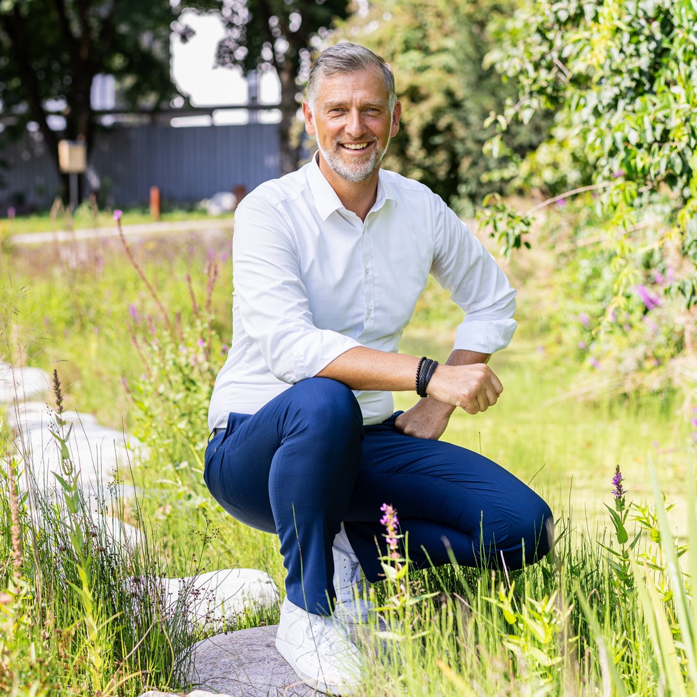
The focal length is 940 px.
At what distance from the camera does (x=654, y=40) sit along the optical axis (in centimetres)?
346

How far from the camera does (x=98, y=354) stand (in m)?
5.76

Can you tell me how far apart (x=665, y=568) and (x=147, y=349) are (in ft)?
8.65

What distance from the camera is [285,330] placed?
7.23 feet

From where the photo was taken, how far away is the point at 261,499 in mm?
2230

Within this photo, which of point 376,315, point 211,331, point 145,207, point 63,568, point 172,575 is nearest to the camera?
point 63,568

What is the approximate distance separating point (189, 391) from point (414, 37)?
11.1 metres

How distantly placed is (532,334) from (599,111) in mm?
5227

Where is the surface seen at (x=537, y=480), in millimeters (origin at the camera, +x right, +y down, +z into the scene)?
(777, 546, 3873)

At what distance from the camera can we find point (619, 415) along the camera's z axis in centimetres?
534

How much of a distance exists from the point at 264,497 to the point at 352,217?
2.53ft

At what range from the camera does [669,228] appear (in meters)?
4.37

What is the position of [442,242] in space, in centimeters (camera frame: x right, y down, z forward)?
(26, -30, 263)

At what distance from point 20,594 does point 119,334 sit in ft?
14.8

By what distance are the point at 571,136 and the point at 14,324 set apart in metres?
2.62

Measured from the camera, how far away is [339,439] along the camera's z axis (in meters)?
2.03

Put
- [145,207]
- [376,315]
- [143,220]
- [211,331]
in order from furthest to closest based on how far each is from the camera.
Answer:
1. [145,207]
2. [143,220]
3. [211,331]
4. [376,315]

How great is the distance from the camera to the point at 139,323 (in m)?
5.46

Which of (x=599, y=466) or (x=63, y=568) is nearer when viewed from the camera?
(x=63, y=568)

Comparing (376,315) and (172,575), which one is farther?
(172,575)

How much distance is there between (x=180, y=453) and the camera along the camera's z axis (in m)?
3.69

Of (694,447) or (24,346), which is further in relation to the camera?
(694,447)

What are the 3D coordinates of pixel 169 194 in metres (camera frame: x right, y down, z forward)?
(-5.13, -4.42, 26.94)
